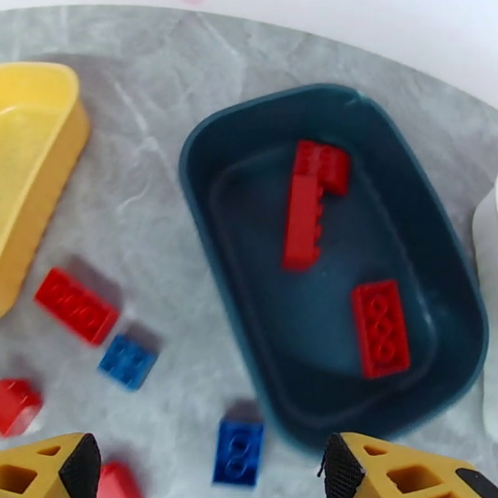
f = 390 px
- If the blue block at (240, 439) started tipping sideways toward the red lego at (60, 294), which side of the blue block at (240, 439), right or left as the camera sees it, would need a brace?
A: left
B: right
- A
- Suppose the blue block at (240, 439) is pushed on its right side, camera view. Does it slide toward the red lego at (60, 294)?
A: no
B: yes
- B
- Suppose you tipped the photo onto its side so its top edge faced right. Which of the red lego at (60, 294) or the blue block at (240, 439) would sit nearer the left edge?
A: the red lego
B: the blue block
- B
